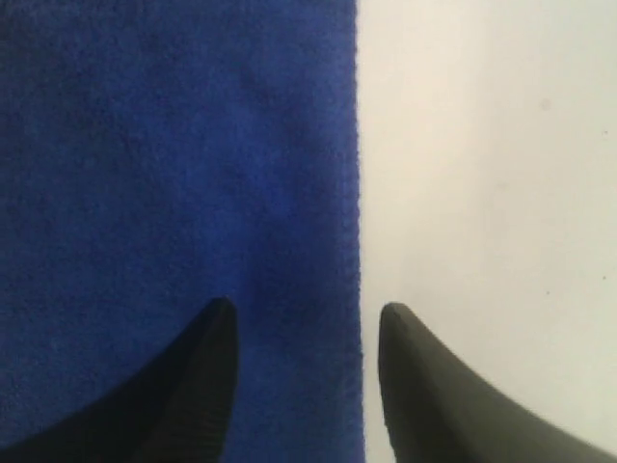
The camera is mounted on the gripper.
**Question:** Estimate the camera's range to the surface at [395, 432]. Tell me briefly.
**Answer:** Close to 0.10 metres.

**Question:** depth from camera for the surface at [141, 332]
Tell me briefly.
**Answer:** Estimated at 0.13 metres.

**Question:** From this vantage point, how far off is the surface at [84, 265]? Tell me briefly.
**Answer:** About 0.12 metres from the camera.

